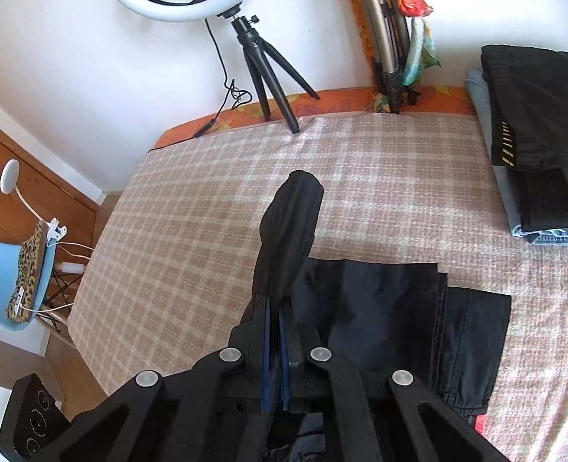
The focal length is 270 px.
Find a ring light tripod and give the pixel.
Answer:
(265,66)

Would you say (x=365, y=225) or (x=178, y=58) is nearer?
(x=365, y=225)

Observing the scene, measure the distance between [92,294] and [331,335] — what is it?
53.9 centimetres

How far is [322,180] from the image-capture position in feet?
1.119

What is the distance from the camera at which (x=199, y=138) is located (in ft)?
1.783

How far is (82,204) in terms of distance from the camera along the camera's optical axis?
142.1 cm

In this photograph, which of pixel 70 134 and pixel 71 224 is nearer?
pixel 70 134

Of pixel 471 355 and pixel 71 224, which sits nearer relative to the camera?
pixel 471 355

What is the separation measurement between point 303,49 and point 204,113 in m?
0.331

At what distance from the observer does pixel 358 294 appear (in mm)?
236

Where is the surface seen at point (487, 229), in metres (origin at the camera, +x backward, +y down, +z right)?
(-0.220, -0.001, 0.216)

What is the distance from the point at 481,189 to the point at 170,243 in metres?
0.455

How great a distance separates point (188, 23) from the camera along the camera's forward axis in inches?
14.19

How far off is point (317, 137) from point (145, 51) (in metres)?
0.445

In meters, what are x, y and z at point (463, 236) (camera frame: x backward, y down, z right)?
(-0.230, 0.005, 0.187)

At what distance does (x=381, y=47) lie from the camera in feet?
0.861

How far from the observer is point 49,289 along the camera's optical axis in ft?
2.454

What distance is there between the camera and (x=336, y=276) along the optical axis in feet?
0.813
